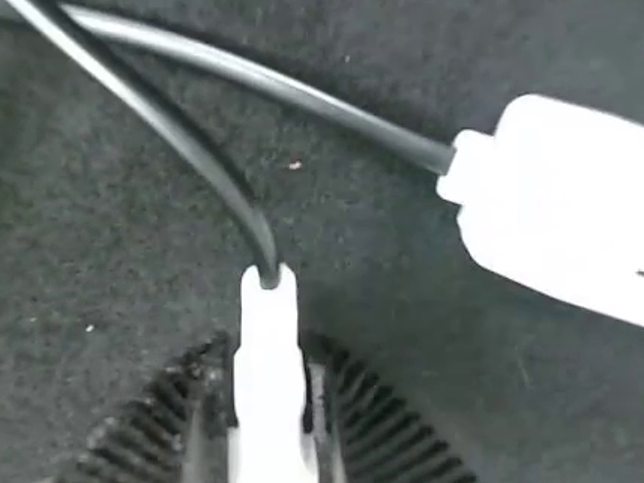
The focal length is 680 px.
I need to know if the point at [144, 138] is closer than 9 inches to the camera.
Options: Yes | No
Yes
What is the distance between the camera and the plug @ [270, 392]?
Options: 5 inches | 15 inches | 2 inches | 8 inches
5 inches
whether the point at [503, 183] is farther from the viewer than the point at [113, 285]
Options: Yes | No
No
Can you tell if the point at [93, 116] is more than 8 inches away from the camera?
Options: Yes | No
No
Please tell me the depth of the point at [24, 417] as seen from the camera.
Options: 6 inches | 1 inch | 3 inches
6 inches
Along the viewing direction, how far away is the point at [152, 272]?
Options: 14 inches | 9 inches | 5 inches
5 inches
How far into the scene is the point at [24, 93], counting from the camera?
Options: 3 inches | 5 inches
5 inches
